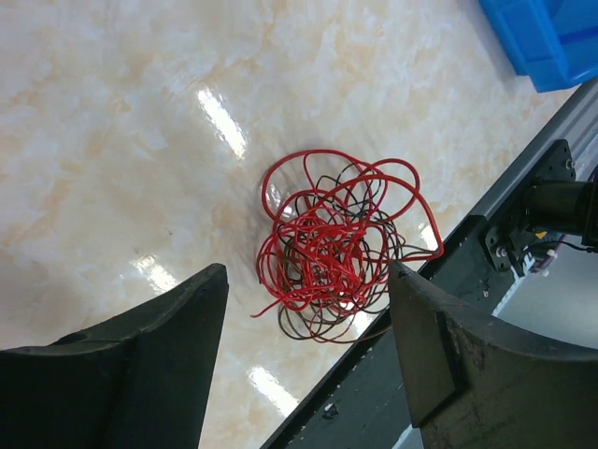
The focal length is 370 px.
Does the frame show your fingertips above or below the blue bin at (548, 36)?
Below
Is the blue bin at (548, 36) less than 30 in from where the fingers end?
Yes
